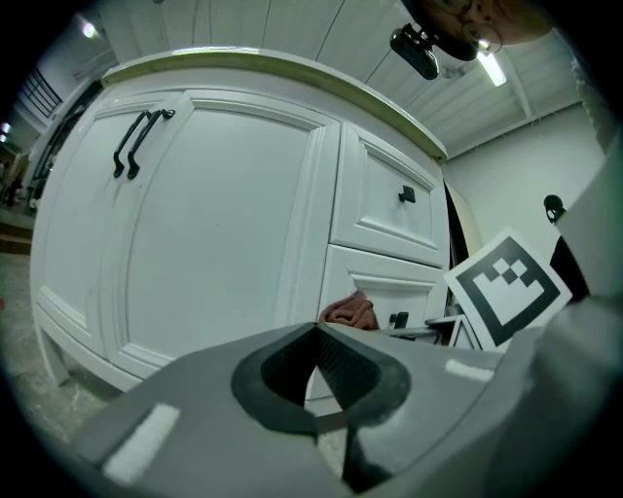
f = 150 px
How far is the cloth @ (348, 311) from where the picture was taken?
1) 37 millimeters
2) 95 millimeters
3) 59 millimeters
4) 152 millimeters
4) 152 millimeters
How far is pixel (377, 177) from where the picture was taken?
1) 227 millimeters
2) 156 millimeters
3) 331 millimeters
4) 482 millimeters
1) 227 millimeters
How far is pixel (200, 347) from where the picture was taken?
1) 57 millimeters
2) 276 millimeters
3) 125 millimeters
3) 125 millimeters
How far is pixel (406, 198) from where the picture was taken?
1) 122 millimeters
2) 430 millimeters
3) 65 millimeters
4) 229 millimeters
4) 229 millimeters
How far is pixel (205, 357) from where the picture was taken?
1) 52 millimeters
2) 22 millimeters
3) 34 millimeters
1) 52 millimeters
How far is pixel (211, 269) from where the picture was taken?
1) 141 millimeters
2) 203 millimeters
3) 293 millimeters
1) 141 millimeters
